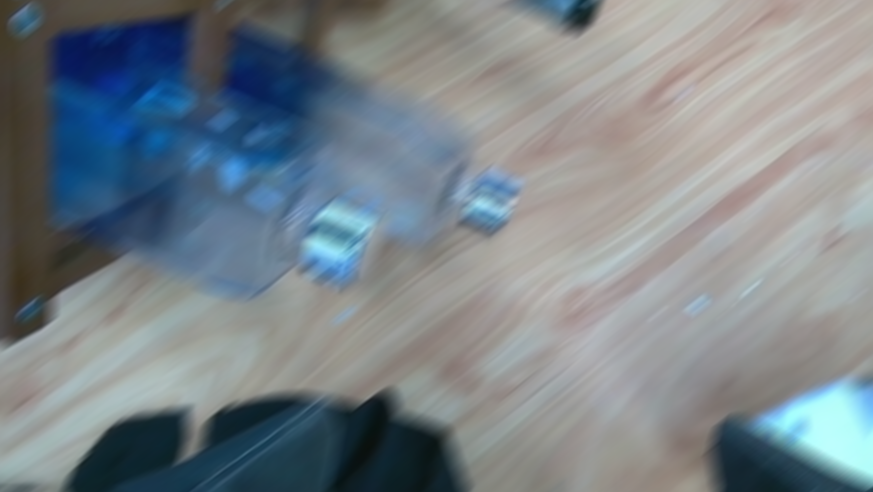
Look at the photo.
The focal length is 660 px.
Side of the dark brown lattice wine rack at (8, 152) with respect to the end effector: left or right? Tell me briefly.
Confirmed: left.
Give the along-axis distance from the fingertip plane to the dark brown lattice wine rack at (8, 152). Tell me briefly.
Roughly 9.2 centimetres ahead of the tips.
